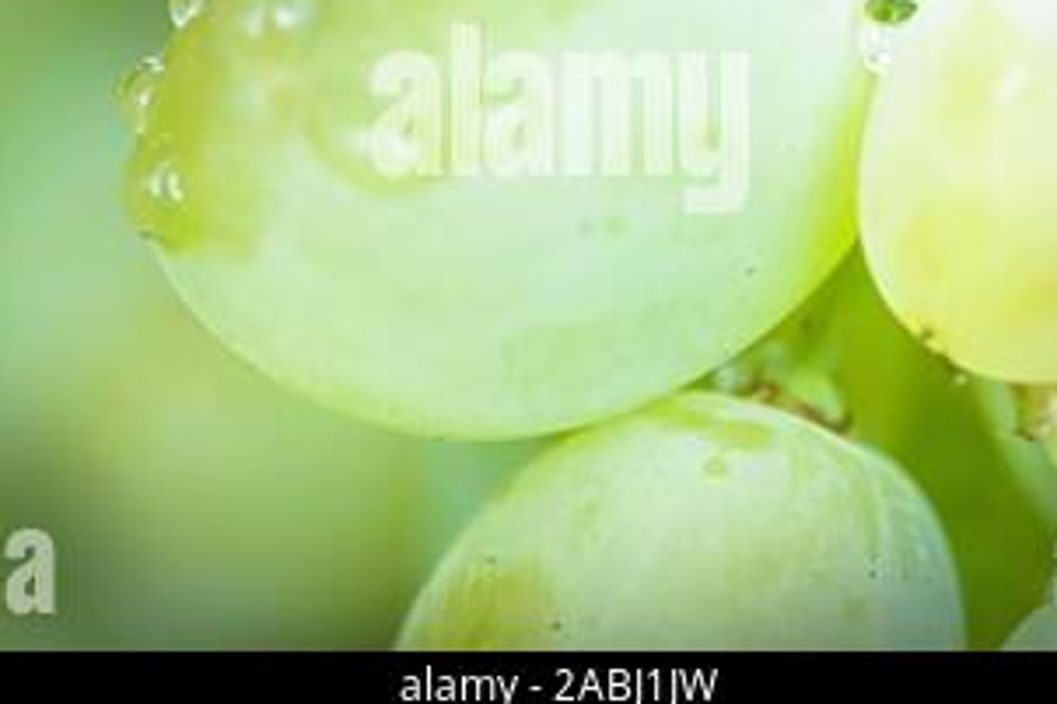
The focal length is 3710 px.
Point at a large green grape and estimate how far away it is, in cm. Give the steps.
Location: (435, 183)
Edges: (148, 232), (855, 15)
Size in pixels = sqrt((855 - 148)^2 + (232 - 15)^2) = 740 px
Physical size ≈ 2.4 cm
Distance = focal length * physical size / size in pixels = 3710 * 2.4 / 740 = 12.0 cm
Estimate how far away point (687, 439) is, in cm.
11.9
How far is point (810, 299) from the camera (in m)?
0.123
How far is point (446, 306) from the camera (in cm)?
11.7
